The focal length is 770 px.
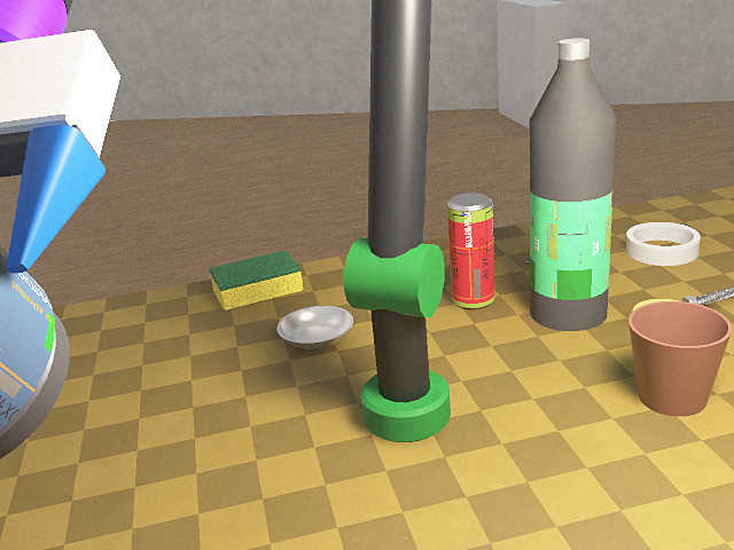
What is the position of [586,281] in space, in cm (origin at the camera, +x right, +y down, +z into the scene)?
(24.0, 0.7, 84.1)

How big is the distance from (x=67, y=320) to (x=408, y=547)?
61.5cm

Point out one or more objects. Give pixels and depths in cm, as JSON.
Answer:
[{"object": "sponge", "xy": [256, 280], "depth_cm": 99.2}, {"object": "bottle", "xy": [571, 195], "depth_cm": 80.0}, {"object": "bolt", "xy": [710, 297], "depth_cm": 88.2}]

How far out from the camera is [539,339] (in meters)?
0.86

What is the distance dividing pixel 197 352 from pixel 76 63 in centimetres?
63.2

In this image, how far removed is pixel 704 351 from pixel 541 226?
22.9 centimetres

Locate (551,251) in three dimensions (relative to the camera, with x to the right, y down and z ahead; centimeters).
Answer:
(20.0, -2.6, 83.6)

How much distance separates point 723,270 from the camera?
38.06 inches

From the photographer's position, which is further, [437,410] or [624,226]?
[624,226]

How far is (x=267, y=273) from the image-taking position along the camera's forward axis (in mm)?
1003

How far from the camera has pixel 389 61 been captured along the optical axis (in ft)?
2.05

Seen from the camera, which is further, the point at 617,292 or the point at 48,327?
the point at 617,292

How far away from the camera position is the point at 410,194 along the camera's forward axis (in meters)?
0.65

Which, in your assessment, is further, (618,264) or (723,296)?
(618,264)

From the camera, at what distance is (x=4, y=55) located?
1.024ft

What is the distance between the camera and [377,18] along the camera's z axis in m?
0.62

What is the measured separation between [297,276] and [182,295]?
166 millimetres

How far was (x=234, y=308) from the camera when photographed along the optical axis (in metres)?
1.00
